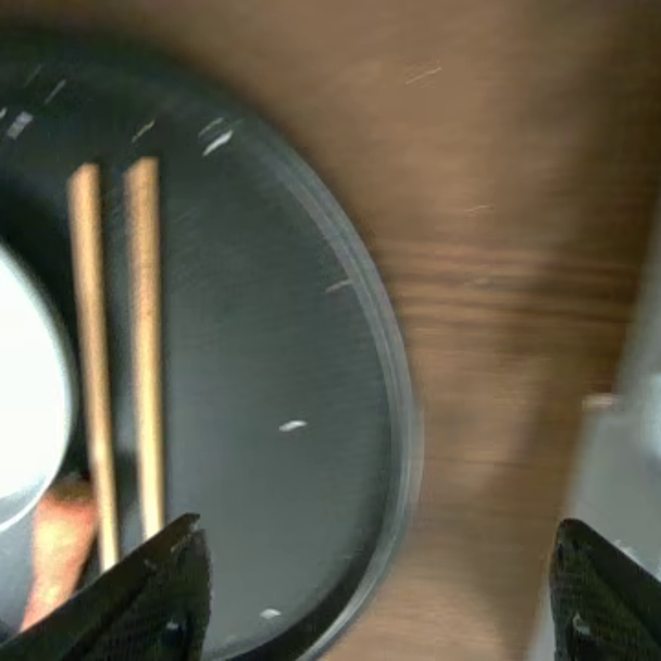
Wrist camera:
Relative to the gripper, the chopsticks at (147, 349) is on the left.
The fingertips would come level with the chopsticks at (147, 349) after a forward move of 194 mm.
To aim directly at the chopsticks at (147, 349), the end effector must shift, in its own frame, down.
